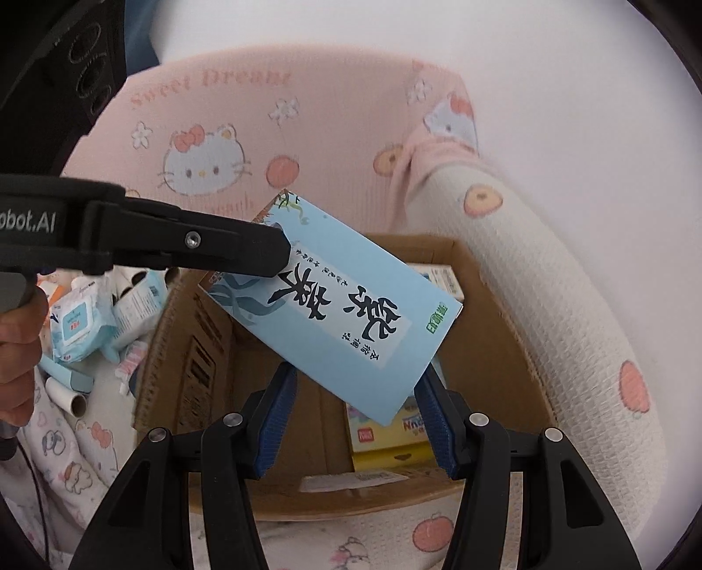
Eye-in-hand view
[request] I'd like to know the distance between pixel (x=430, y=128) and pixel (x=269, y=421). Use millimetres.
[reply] Around 451 millimetres.
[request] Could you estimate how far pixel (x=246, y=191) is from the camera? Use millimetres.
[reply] Roughly 478 millimetres.
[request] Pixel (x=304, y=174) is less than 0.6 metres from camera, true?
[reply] yes
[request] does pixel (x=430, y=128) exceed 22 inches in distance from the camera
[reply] no
